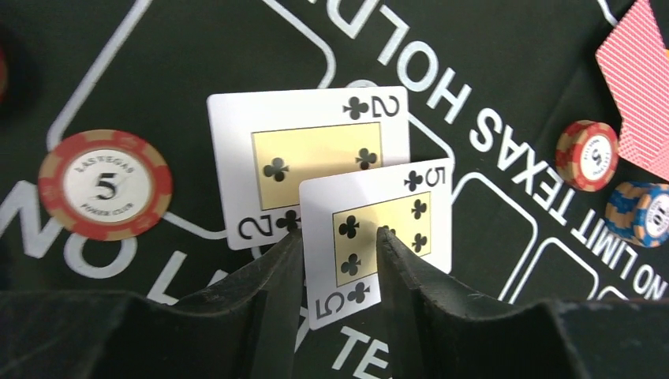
**Question:** Would shifting the gripper to the right, as the camera sees it, shrink its sideways misalignment with the red-backed card @ [633, 59]?
**Answer:** Yes.

**Question:** Scanning the image from right to left, is the playing card @ [293, 136] passed before the red-backed card @ [633, 59]?
**Answer:** No.

**Question:** Scanning upward from the bottom edge of the image, which of the red-backed card @ [633, 59] or the playing card @ [293, 136] do you hit first?
**Answer:** The playing card.

**Question:** Reading the picture downward from its upper edge, which comes last, the playing card @ [293, 136] or the red-backed card @ [633, 59]?
**Answer:** The playing card.

